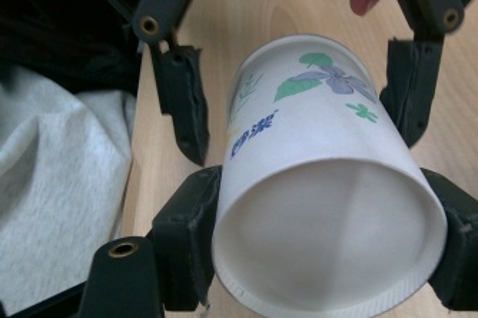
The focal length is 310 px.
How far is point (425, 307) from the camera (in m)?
0.154
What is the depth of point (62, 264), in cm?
17.0
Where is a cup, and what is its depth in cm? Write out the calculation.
Pixel: (328, 239)
Edges: (223, 171), (432, 194)
Size in the image = √((432 − 223)² + (194 − 171)²) = 210 px
Real size ≈ 4.5 cm
Distance = focal length × real size ÷ size in the image = 310 × 4.5 ÷ 210 = 6.6 cm
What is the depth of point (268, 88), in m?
0.081
